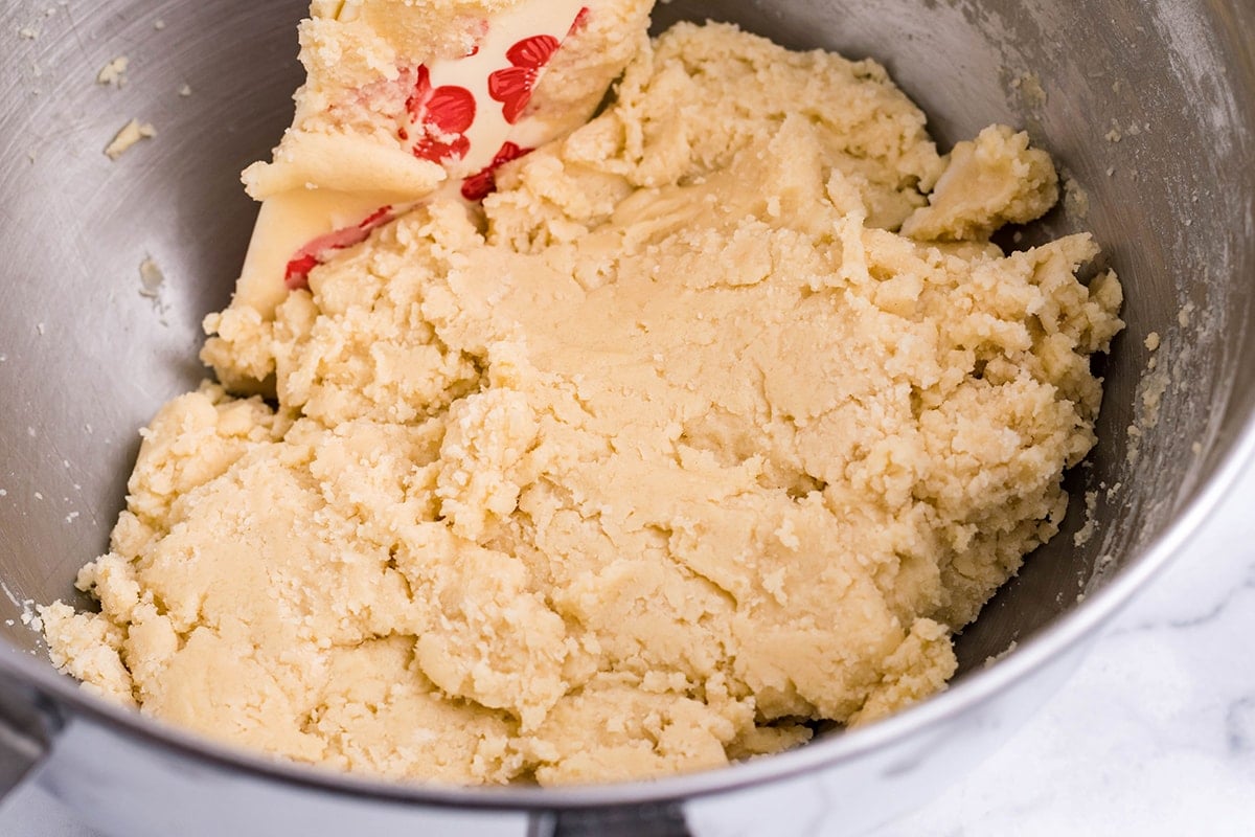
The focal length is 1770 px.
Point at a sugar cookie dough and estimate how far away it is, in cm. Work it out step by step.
Pixel: (615, 446)
Opposite edges: (73, 672), (1097, 250)
Apparent span = √((1097 - 73)² + (672 - 250)²) = 1108 px
True span ≈ 18.0 cm
Depth = focal length · true span / apparent span = 1770 · 18.0 / 1108 = 28.8 cm
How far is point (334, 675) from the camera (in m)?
0.278
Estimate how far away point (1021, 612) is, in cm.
28.3
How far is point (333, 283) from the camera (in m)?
0.313
